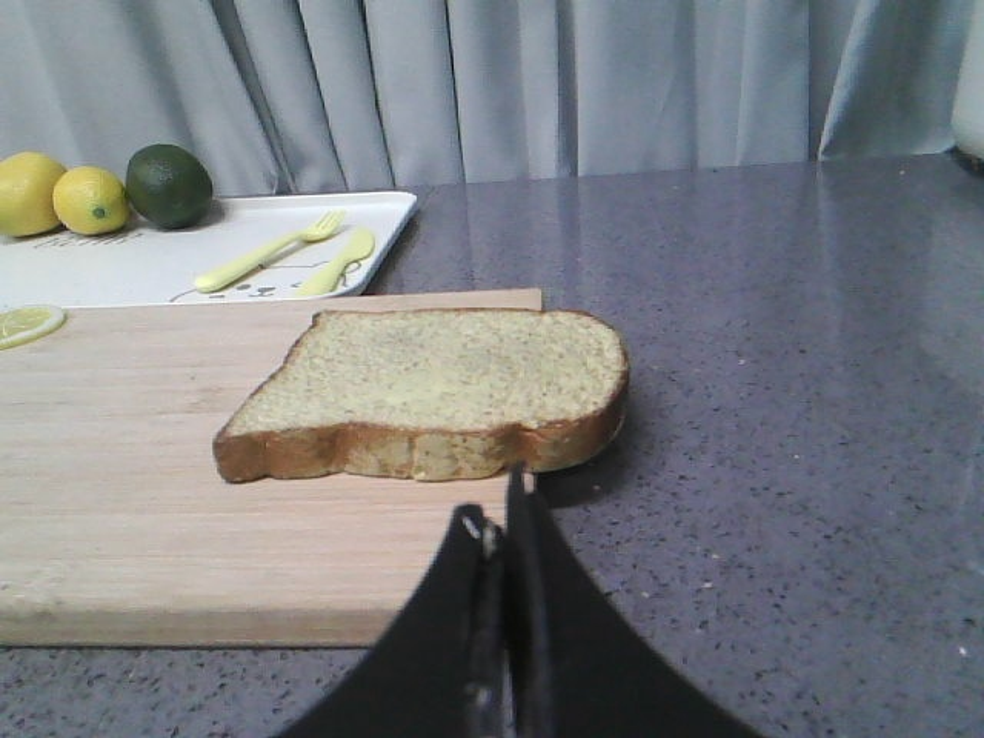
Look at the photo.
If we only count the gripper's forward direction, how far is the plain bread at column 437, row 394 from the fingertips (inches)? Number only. 6
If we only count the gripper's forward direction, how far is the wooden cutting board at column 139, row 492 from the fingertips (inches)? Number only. 5
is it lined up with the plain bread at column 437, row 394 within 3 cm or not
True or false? False.
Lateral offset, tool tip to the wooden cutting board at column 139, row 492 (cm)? left by 12
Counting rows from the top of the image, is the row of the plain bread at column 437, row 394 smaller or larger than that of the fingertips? Smaller.
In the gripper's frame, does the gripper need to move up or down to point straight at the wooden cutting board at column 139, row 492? down
